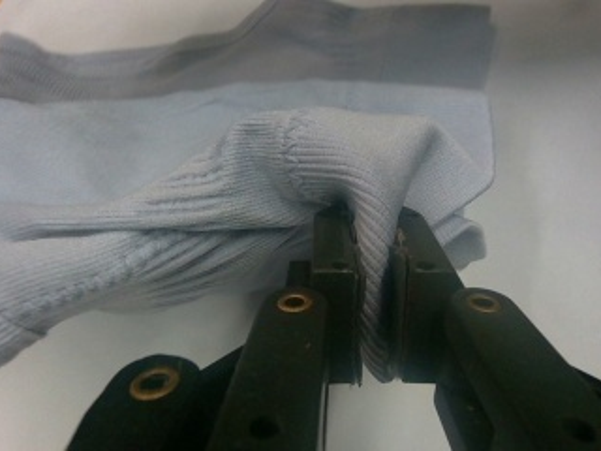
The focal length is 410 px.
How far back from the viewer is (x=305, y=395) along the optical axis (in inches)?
2.11

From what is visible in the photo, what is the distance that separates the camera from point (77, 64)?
297 millimetres

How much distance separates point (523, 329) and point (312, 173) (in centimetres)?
5.7

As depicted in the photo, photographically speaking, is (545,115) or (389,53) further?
(389,53)

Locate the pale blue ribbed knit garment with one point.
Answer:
[211, 217]

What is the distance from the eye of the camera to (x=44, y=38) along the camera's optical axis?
1.109ft

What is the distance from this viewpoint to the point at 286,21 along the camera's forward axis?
0.843ft

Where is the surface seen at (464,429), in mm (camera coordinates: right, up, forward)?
(27, -34, 65)

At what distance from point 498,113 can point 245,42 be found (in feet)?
0.532

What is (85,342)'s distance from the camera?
0.222 metres

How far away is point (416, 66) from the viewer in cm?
23.0

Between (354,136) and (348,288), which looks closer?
(348,288)

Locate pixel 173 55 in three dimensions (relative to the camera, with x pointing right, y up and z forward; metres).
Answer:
(-0.085, 0.114, 0.279)

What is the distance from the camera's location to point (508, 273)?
182mm

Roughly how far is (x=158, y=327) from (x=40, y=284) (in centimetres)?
10.2

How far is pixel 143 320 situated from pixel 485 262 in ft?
0.574

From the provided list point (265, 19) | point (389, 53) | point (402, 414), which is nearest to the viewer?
point (402, 414)

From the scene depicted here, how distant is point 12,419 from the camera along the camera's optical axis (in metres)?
0.215
